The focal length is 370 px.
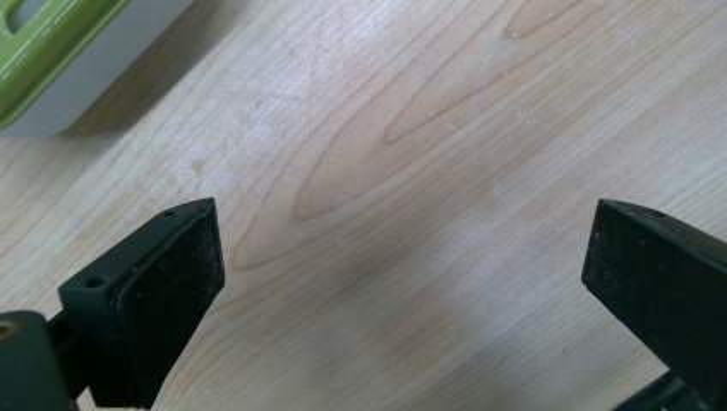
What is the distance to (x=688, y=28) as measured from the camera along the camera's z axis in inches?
4.53

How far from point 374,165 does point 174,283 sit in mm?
72

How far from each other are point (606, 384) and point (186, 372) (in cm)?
15.5

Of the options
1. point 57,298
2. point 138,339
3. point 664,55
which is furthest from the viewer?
point 57,298

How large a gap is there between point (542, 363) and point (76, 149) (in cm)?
18.0

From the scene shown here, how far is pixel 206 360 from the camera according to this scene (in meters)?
0.139

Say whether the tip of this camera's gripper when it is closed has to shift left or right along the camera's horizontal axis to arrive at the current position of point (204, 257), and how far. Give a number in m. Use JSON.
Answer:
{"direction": "left", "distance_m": 0.045}

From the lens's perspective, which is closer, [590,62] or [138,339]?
[138,339]

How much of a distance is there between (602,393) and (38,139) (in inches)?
8.57

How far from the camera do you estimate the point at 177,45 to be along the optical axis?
12.0 centimetres

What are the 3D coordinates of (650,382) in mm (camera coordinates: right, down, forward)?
(103, 63, 132)

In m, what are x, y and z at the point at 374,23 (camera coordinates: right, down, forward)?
(0.003, -0.058, 0.117)

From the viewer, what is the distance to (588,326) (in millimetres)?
130

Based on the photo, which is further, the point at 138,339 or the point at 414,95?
the point at 414,95

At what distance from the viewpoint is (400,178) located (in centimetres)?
12.4

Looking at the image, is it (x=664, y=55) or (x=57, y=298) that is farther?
(x=57, y=298)

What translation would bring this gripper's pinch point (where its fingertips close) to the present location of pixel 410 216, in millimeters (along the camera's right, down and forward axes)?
(6, 2, 15)

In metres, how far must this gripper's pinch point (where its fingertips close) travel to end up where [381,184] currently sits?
0.017

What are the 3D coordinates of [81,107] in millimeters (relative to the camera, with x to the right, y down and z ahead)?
(-90, -31, 117)

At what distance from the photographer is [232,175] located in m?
0.126

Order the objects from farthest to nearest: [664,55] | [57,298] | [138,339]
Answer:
[57,298] → [664,55] → [138,339]

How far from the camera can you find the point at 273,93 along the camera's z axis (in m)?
0.122

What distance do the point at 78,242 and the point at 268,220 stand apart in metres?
0.070

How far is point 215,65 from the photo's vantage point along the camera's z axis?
121 mm

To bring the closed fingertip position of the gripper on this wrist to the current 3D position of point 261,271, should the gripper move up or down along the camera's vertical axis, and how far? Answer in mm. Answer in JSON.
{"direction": "down", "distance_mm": 21}

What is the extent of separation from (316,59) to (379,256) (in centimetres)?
6.9

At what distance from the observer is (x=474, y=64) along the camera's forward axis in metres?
0.118
